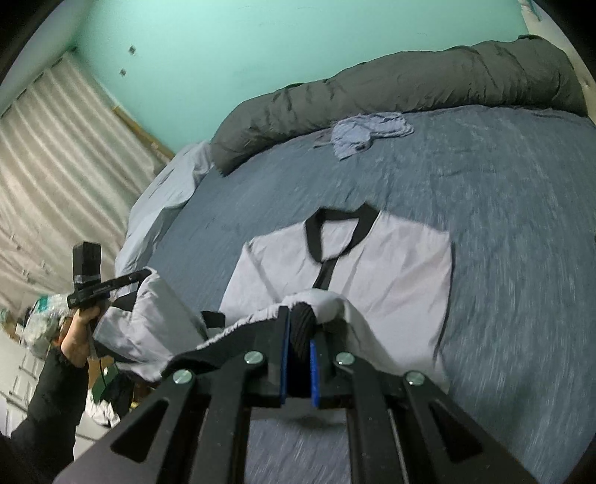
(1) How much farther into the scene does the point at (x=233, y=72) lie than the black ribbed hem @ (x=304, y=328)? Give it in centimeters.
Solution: 81.7
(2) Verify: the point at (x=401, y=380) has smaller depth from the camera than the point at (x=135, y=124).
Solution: yes
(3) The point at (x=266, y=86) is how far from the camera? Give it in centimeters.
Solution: 96.8
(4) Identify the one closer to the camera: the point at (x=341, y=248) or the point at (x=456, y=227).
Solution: point at (x=456, y=227)
